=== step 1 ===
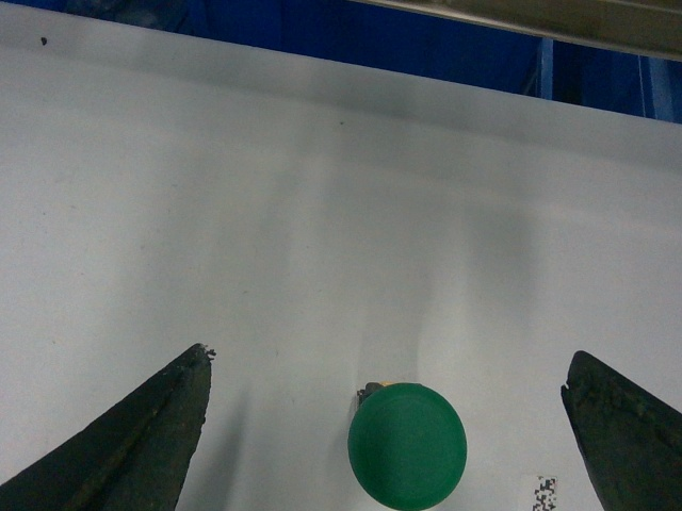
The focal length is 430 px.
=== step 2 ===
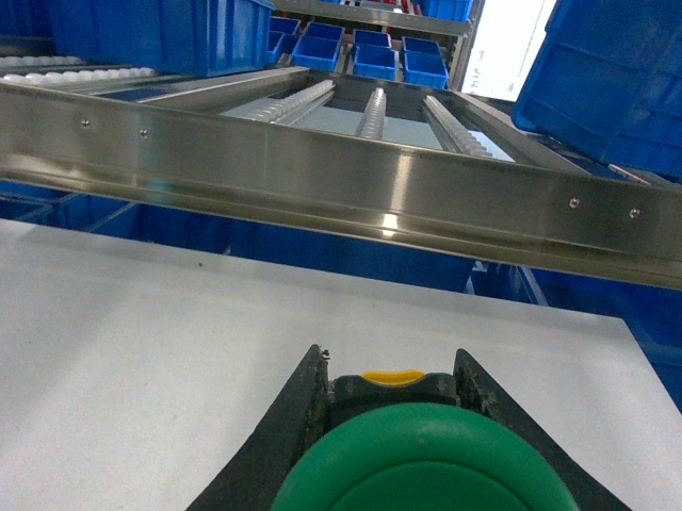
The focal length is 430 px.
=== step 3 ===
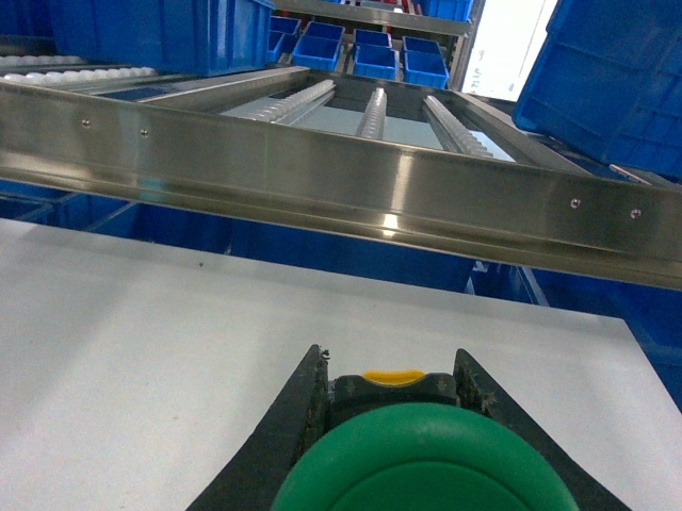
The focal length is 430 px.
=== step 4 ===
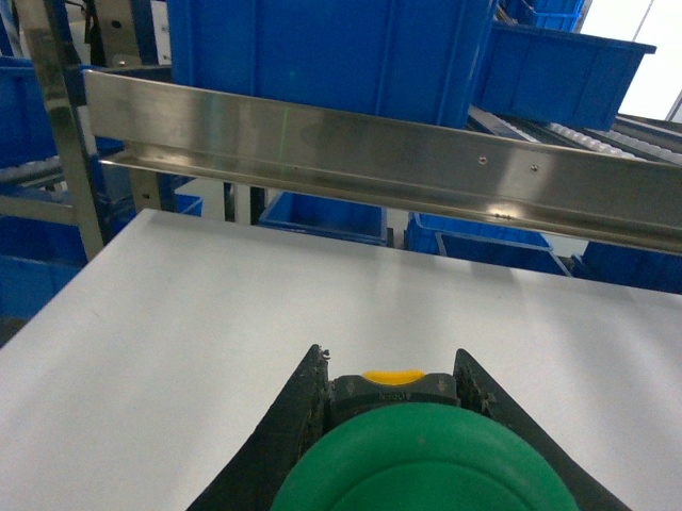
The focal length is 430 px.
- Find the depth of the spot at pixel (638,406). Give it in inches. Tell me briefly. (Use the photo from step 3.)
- Somewhere near 16.4 inches.
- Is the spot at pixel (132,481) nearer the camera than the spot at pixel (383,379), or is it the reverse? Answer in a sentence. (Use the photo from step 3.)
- The spot at pixel (383,379) is closer.
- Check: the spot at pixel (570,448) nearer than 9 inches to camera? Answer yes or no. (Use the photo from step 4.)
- No
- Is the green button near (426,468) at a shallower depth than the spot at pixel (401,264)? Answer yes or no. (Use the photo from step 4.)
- Yes
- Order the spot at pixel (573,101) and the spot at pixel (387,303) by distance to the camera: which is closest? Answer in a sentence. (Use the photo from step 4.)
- The spot at pixel (387,303) is nearer.
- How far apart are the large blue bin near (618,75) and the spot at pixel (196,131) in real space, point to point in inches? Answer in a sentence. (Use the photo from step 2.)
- I get 16.8 inches.
